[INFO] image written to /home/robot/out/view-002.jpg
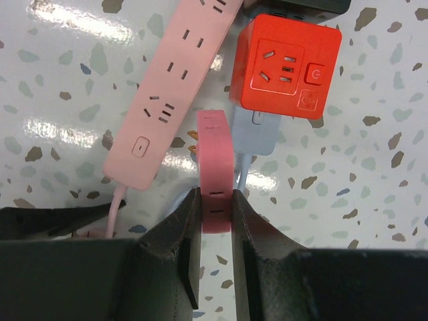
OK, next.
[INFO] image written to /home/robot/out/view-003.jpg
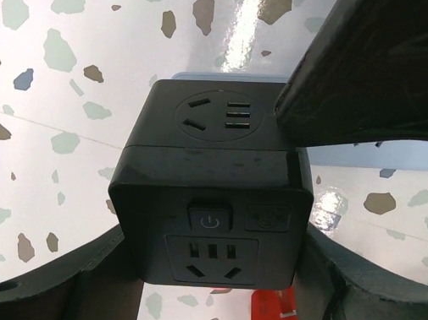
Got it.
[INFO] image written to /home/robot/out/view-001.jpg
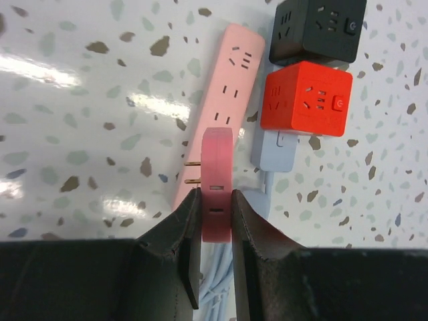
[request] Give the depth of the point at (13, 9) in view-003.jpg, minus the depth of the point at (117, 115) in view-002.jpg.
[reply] -61 mm.
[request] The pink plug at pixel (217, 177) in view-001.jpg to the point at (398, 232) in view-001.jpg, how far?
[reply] 416 mm.
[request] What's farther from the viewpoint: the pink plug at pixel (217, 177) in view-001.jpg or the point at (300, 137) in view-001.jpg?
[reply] The point at (300, 137) in view-001.jpg.
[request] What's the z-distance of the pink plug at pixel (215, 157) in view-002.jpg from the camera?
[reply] 124 mm.
